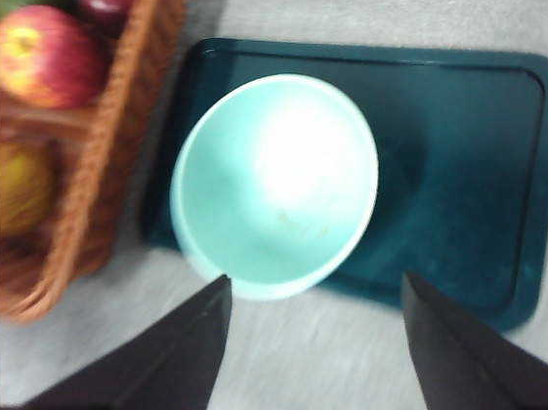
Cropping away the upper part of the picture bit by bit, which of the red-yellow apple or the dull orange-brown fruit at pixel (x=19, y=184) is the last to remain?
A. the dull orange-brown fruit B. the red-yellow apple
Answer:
A
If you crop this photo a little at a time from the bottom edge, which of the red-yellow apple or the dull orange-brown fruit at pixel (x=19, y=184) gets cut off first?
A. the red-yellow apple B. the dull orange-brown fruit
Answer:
B
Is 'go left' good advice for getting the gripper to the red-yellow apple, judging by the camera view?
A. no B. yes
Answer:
B
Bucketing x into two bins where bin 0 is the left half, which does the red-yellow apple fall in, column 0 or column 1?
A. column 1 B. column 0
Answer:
B
